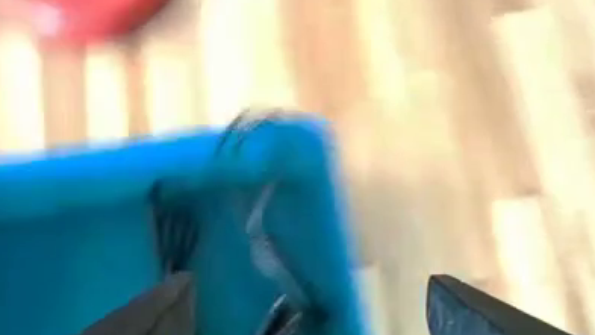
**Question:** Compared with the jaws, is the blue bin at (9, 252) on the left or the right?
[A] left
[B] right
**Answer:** [A]

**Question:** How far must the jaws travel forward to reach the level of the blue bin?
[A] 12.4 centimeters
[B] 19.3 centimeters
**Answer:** [B]

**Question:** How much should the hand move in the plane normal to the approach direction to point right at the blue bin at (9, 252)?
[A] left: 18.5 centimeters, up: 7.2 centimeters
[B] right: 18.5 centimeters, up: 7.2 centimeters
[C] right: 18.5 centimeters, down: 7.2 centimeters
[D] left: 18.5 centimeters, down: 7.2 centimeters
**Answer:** [D]

